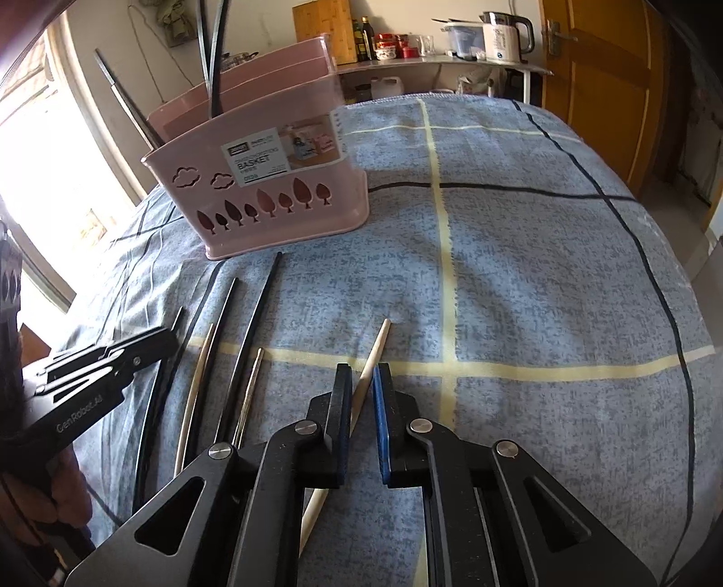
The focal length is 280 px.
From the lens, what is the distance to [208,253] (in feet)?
0.70

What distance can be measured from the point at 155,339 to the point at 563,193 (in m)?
0.33

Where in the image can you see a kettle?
(500, 35)

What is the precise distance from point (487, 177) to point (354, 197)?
117 mm

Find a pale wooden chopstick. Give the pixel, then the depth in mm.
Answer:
(379,342), 136 mm

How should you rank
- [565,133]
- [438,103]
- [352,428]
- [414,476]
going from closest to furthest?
[414,476]
[352,428]
[565,133]
[438,103]

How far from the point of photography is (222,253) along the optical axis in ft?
0.69

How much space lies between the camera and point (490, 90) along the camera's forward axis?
94.1 cm

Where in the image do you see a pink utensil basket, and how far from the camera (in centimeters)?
[271,198], 17.8 centimeters

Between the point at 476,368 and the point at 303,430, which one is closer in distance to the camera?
the point at 303,430

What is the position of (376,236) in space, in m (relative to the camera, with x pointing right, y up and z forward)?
(0.011, 0.044, 0.181)

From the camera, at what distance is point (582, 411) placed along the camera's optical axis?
0.297 ft

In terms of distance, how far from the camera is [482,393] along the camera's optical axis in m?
0.11

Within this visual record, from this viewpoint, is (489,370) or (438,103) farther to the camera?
(438,103)

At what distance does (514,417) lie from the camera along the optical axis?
100mm

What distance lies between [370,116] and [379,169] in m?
0.18

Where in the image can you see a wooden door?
(601, 90)

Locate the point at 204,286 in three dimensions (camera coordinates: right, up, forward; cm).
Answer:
(-12.1, 1.3, 19.3)

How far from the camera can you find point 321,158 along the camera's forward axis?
15.5 cm

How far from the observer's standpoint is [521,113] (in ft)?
0.96

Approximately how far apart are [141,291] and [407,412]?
0.881 feet
